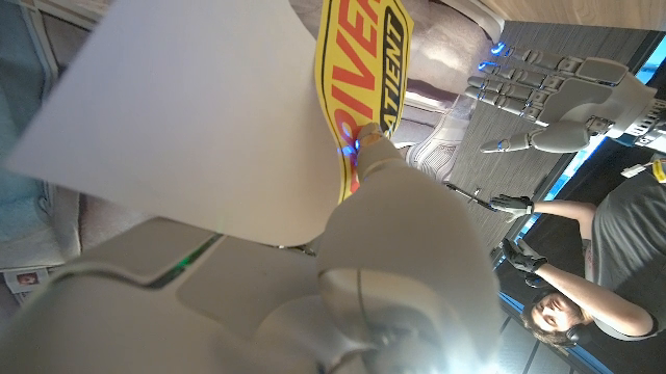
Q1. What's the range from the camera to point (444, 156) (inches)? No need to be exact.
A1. 40in

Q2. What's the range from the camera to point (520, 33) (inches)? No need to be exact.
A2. 63in

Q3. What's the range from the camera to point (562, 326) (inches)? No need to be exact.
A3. 48in

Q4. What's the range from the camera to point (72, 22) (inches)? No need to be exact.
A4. 11in

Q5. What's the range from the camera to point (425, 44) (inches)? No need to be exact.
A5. 22in

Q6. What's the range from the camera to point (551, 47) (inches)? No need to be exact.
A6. 59in

